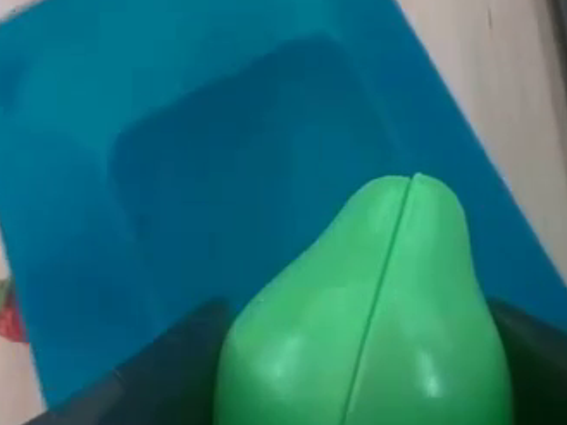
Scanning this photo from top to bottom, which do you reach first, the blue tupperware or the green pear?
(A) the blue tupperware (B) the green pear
A
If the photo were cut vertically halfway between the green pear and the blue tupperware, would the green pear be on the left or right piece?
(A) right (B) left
A
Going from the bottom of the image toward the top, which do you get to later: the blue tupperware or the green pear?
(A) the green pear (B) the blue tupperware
B
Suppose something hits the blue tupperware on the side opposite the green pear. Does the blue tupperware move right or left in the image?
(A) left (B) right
B
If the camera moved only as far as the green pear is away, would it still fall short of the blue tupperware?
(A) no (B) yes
B
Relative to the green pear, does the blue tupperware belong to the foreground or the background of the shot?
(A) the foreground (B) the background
B
